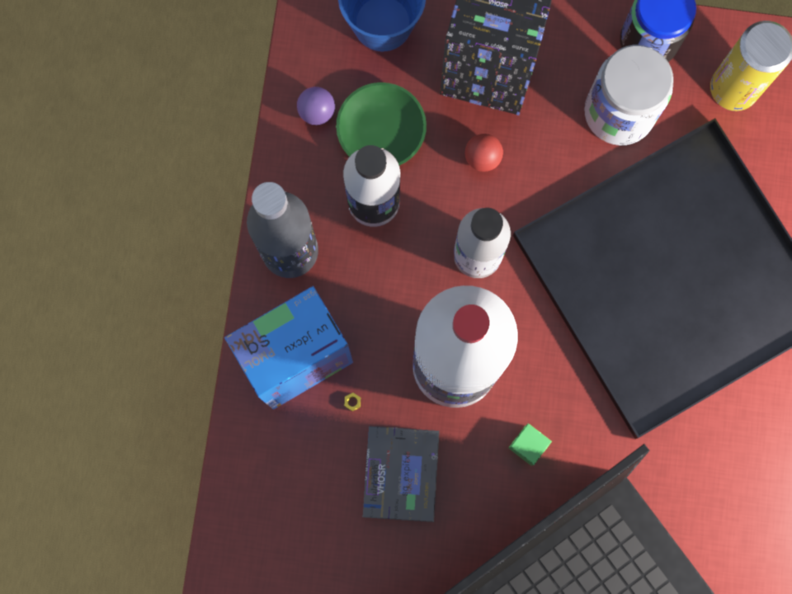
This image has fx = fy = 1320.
The ball at (483,152) and the bowl at (382,120): distance?
The distance is about 0.12 metres.
How far is the bottle at (372,186) from me, looking through this camera?
The bottle at (372,186) sits about 1.27 metres away.
Could you estimate how far the bowl at (382,120) is from the camera?
About 1.42 metres from the camera.
